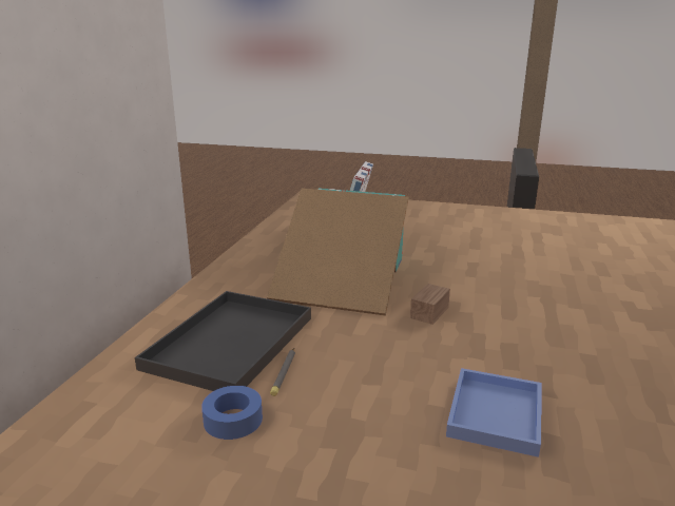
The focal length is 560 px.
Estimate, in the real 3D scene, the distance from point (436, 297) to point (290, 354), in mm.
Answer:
201
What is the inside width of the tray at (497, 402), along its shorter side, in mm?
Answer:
71
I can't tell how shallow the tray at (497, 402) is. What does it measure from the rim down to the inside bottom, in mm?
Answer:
10
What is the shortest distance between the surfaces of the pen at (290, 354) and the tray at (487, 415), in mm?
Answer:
166
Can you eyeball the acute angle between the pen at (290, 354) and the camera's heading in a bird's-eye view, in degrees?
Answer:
10
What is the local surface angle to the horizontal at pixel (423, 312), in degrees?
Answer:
90
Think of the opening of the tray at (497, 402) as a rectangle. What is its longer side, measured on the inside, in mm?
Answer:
86
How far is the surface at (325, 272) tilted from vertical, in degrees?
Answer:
53
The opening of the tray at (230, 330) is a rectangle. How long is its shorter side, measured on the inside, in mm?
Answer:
118
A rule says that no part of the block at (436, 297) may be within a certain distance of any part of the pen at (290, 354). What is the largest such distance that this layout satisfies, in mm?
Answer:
159
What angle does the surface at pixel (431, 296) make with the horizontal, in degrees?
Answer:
1
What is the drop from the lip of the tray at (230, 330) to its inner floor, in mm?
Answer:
13
